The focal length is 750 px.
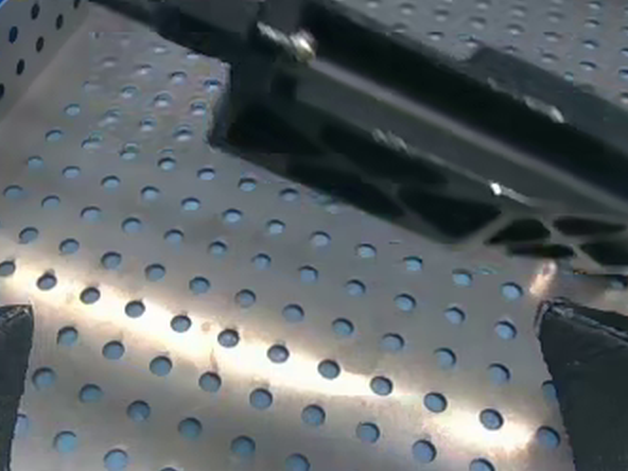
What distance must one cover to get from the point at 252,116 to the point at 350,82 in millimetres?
16

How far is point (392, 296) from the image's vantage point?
0.829ft

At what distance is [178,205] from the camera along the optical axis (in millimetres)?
267

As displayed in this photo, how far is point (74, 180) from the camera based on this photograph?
0.270 m

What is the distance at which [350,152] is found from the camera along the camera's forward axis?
0.359 ft

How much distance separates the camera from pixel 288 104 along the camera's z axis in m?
0.106

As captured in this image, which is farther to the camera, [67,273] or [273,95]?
[67,273]

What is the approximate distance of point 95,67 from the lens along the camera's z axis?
1.025 ft

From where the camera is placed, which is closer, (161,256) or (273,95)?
(273,95)

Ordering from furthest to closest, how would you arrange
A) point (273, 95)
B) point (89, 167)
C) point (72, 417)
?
1. point (89, 167)
2. point (72, 417)
3. point (273, 95)

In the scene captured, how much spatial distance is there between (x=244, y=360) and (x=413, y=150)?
13.8cm

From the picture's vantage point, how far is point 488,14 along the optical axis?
1.195 feet

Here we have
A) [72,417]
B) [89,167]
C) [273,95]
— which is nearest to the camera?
[273,95]

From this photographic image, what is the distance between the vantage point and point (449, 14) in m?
0.362

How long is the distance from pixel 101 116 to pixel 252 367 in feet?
0.421

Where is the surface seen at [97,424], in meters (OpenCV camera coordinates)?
(-0.063, 0.055, 0.210)

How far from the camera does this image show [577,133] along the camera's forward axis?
110mm

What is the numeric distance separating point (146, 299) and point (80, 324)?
0.023m

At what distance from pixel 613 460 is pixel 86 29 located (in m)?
0.297

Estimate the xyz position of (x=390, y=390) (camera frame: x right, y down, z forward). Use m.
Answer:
(0.022, 0.047, 0.231)

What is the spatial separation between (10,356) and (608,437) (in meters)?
0.072

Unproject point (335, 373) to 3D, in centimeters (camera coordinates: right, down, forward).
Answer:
(0.6, 4.2, 23.2)
